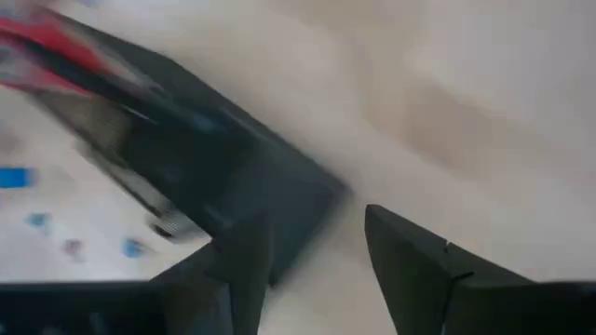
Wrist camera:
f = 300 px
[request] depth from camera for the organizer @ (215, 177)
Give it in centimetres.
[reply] 24.3 cm
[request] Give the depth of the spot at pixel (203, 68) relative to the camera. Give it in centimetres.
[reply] 26.4 cm
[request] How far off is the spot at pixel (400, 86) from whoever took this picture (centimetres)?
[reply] 21.1 cm
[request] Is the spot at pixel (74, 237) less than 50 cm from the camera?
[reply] yes
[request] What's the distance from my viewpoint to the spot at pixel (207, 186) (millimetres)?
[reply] 245 mm
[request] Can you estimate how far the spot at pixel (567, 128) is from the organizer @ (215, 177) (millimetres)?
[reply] 237 mm
